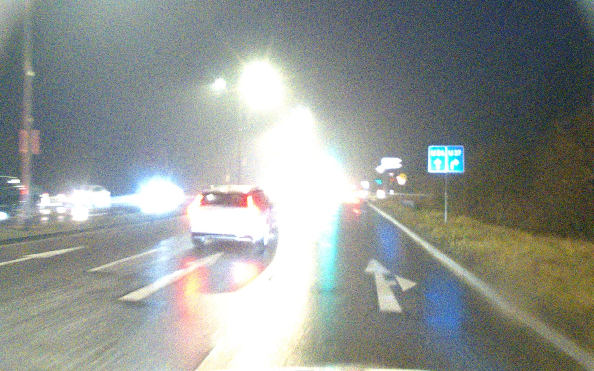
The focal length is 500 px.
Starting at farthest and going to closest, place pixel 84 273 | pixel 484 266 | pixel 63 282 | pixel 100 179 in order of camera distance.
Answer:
pixel 100 179, pixel 484 266, pixel 84 273, pixel 63 282

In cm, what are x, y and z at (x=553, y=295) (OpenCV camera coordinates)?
(318, 135, 630)

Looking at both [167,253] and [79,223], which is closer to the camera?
[167,253]

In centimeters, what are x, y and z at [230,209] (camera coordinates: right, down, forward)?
(-157, 56, 1095)

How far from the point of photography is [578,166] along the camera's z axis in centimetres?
1435

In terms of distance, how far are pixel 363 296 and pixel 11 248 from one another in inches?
320

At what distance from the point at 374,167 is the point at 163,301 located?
63.5 meters

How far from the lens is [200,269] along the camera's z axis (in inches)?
356

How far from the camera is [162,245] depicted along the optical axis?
487 inches

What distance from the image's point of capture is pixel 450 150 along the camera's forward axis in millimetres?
18080

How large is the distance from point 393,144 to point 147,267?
6152 cm

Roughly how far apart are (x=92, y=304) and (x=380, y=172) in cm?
6566

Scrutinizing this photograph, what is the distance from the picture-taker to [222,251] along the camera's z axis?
11.3 metres

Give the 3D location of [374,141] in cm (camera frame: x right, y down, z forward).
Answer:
(1003, -542, 6860)

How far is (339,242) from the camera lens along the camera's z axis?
14.1m

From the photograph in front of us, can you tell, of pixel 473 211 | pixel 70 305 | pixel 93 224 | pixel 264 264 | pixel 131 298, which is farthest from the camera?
pixel 473 211

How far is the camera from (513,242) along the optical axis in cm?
1265

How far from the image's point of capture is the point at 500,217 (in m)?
17.8

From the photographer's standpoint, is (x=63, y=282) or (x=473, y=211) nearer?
(x=63, y=282)

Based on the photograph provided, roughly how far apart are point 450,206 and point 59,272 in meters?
22.3

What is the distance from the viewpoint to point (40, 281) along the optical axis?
24.4ft

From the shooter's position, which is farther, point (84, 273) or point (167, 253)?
point (167, 253)

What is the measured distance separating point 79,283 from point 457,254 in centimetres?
751
